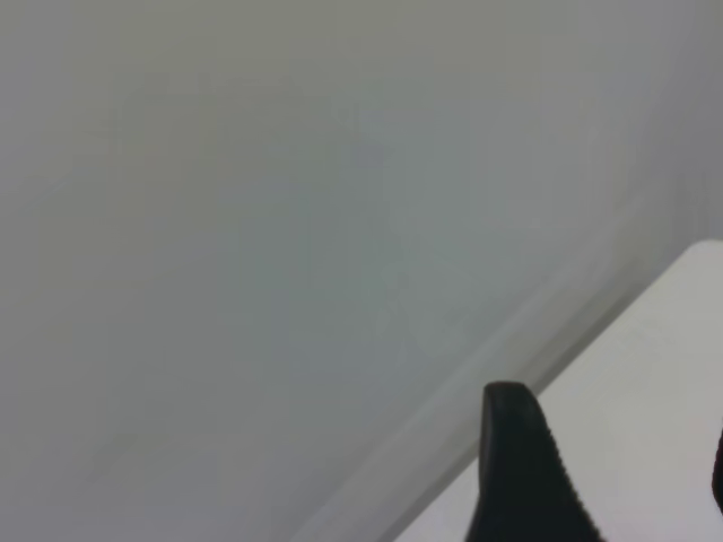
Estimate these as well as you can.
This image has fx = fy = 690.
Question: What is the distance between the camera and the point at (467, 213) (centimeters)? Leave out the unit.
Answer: 52.6

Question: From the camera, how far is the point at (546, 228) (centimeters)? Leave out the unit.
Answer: 59.8

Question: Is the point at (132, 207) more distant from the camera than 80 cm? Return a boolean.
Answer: false

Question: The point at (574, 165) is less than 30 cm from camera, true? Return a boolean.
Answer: false

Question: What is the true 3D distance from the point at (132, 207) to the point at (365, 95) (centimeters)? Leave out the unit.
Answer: 15.3

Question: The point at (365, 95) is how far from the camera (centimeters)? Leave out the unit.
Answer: 41.9

